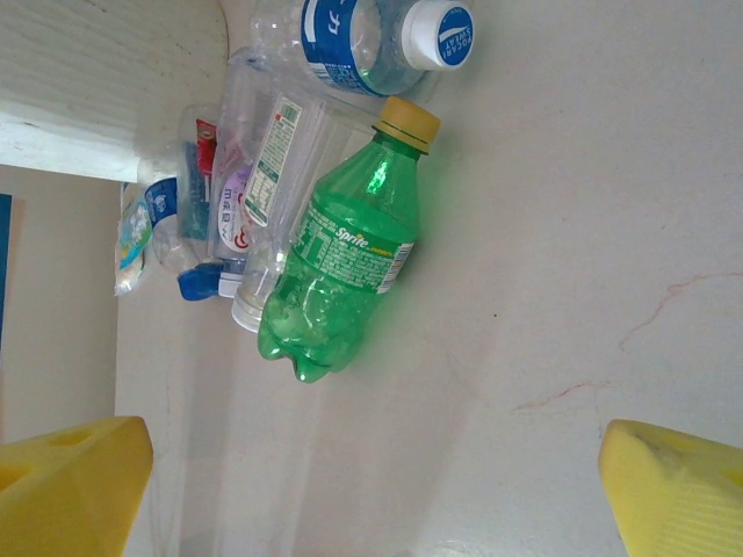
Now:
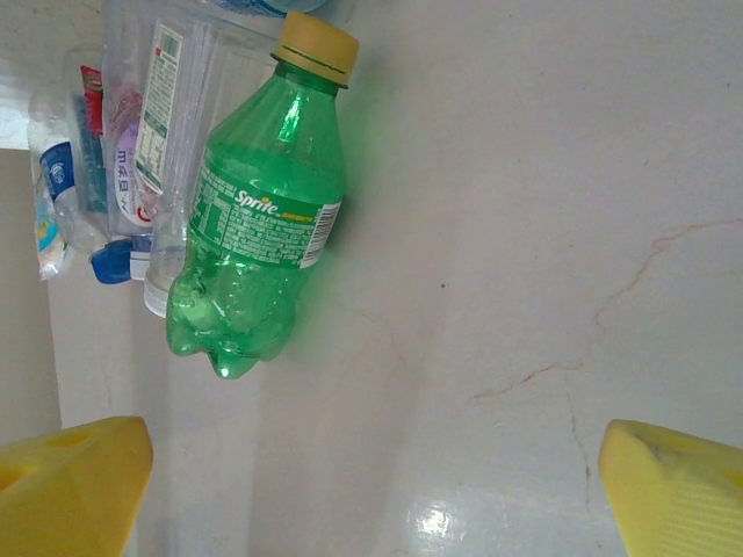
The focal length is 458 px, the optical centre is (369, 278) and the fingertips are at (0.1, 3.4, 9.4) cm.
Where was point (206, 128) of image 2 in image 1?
[310, 177]
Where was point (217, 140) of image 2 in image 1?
[324, 187]
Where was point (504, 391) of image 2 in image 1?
[542, 404]
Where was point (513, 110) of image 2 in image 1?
[560, 181]
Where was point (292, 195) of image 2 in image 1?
[380, 233]
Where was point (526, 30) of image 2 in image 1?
[573, 122]
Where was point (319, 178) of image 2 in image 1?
[398, 222]
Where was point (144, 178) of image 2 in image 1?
[251, 212]
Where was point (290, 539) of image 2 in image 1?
[337, 538]
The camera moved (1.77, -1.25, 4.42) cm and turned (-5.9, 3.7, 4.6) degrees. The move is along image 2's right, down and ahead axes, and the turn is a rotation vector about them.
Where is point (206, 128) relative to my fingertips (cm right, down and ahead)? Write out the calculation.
Match in image 1: (310, 177)
Lens distortion: small
Corrected for the turn = (310, 177) rotated by (5.9, -3.7, -4.6) degrees = (267, 131)
Disparity in x = 267 - 206 = 61 px
Pixels from centre = 267 - 369 = -102 px
Depth = (focal length × move right - pixels from centre × move ahead) / disparity = (458 × 1.77 - (-102) × 4.42) / 61 = (810.66 - (-450.84)) / 61 = 1261.5 / 61 = 20.7 cm
Right of the camera = (x - centre x) × depth / focal length = (206 - 369) × 20.7 / 458 = -7.4 cm
Down from the camera = (y - centre y) × depth / focal length = (128 - 278) × 20.7 / 458 = -6.8 cm
Offset = (right, down, depth) - fingertips = (-7.4, -6.8, 20.7) - (0.1, 3.4, 9.4) = (-7.5, -10.2, 11.3) cm
Would the fingertips close on that exact spot? no
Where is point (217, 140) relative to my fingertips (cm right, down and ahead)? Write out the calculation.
Match in image 1: (324, 187)
Lens distortion: small
Corrected for the turn = (324, 187) rotated by (5.9, -3.7, -4.6) degrees = (283, 141)
Disparity in x = 283 - 217 = 66 px
Pixels from centre = 283 - 369 = -86 px
Depth = (focal length × move right - pixels from centre × move ahead) / disparity = (458 × 1.77 - (-86) × 4.42) / 66 = (810.66 - (-380.12)) / 66 = 1190.78 / 66 = 18.0 cm
Right of the camera = (x - centre x) × depth / focal length = (217 - 369) × 18.0 / 458 = -6.0 cm
Down from the camera = (y - centre y) × depth / focal length = (140 - 278) × 18.0 / 458 = -5.4 cm
Offset = (right, down, depth) - fingertips = (-6.0, -5.4, 18.0) - (0.1, 3.4, 9.4) = (-6.1, -8.8, 8.6) cm
Would the fingertips close on that exact spot? no
